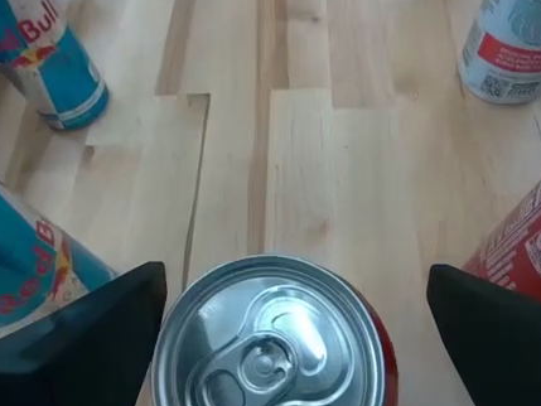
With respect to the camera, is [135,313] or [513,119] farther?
[513,119]

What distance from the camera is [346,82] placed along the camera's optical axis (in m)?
0.294

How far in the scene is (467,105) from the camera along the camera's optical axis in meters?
0.275

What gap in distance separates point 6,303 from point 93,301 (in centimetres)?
9.6

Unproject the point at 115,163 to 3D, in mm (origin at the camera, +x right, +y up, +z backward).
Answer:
(-106, 27, -277)

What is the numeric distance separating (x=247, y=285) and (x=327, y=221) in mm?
145

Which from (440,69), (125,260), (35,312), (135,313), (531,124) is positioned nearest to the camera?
(135,313)

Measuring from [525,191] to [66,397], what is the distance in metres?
0.259

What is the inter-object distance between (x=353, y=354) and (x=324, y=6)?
1.021 feet

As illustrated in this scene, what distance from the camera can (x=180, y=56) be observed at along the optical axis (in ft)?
1.054

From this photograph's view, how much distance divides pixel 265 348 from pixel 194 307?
0.067 ft

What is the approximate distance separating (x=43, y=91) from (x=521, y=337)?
0.923 ft

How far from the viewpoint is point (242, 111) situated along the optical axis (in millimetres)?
289

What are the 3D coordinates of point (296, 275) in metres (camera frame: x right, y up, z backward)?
(0.007, -0.018, -0.103)

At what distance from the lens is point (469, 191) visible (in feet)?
0.802

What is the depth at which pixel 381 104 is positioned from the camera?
28.1cm

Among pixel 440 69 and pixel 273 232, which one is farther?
pixel 440 69

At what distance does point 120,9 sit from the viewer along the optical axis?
1.172ft

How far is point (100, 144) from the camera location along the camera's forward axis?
286mm

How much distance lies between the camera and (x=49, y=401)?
0.057 metres

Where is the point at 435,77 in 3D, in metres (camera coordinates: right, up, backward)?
(0.115, 0.088, -0.289)

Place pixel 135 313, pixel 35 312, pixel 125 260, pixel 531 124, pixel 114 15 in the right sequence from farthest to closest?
pixel 114 15
pixel 531 124
pixel 125 260
pixel 35 312
pixel 135 313

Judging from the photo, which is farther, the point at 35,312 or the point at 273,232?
the point at 273,232
